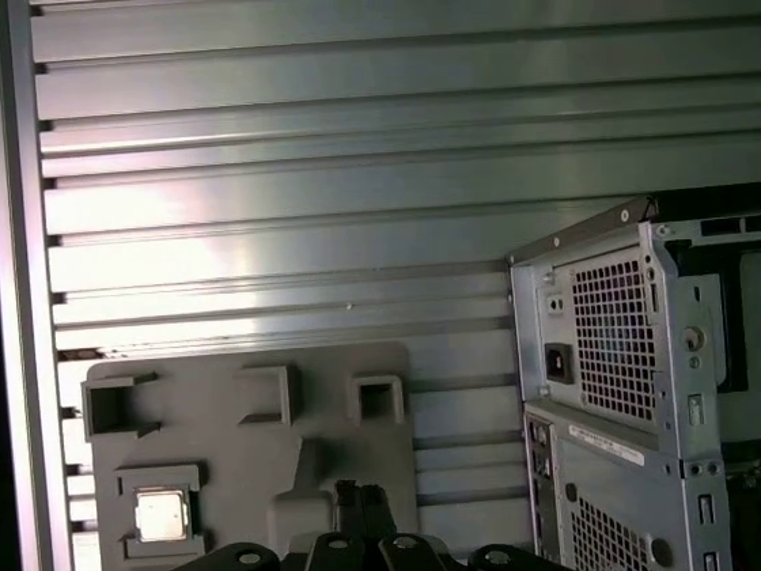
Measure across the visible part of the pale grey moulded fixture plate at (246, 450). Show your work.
Physical size ≈ 21.9 cm
Edges: (95, 480), (414, 443)
Size in the image = √((414 - 95)² + (480 - 443)²) = 321 px
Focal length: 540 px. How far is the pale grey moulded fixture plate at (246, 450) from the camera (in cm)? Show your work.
Depth = focal length × physical size / size in the image = 540 × 21.9 / 321 = 36.8 cm
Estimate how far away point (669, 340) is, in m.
0.200
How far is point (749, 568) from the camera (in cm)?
36.1
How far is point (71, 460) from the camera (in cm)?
37.3
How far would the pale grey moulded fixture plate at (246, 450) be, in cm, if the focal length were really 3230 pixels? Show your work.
Depth = focal length × physical size / size in the image = 3230 × 21.9 / 321 = 220.4 cm
